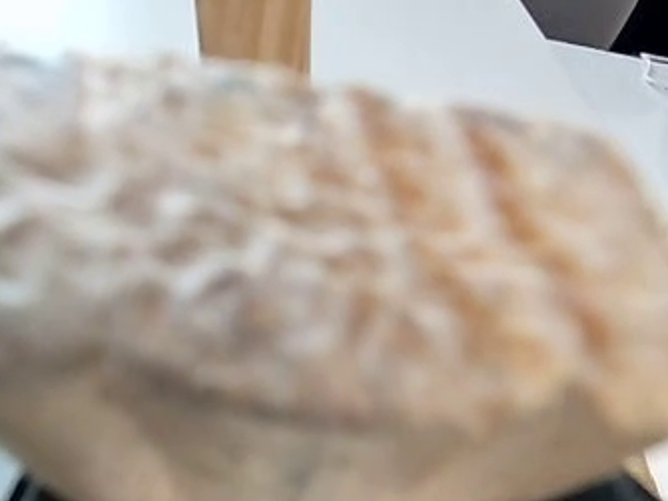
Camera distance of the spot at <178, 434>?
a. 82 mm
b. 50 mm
b

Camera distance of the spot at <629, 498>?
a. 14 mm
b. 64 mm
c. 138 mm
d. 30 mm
b

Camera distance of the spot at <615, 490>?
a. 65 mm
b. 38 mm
a

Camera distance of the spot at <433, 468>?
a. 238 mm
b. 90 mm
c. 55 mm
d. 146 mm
c

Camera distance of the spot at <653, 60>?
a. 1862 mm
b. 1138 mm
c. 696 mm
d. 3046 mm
c

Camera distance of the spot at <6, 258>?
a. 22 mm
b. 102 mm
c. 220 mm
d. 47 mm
d

